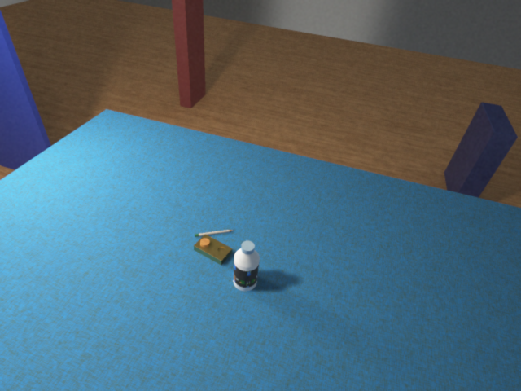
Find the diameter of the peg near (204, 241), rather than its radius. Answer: About 2.5 cm
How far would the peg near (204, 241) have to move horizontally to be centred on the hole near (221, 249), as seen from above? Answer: About 5.0 cm
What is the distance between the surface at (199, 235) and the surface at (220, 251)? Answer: About 8.8 cm
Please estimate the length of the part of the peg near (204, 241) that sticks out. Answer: About 0.8 cm
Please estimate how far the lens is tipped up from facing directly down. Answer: About 49°
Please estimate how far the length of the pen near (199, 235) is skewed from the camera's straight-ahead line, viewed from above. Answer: About 71°
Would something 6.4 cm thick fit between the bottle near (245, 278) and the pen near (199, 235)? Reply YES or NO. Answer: YES
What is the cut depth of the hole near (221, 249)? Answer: About 0.4 cm
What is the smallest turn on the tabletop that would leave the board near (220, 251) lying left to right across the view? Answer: About 31°
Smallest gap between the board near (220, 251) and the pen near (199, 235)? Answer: About 0.9 cm
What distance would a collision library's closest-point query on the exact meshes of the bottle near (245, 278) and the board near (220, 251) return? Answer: About 4.8 cm
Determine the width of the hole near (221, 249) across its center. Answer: About 2.1 cm
